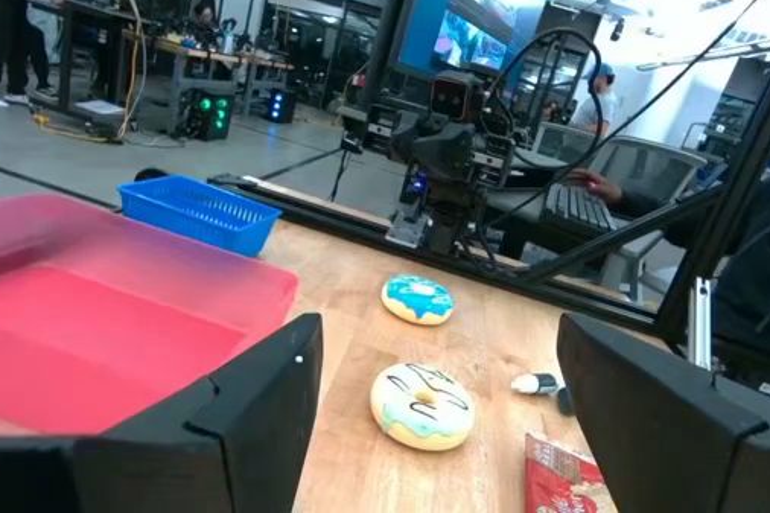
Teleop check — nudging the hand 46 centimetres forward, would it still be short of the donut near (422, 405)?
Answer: nope
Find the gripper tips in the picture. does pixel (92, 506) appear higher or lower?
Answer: lower
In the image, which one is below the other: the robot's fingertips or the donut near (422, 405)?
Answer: the donut near (422, 405)
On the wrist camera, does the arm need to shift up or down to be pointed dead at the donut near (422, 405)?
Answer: down
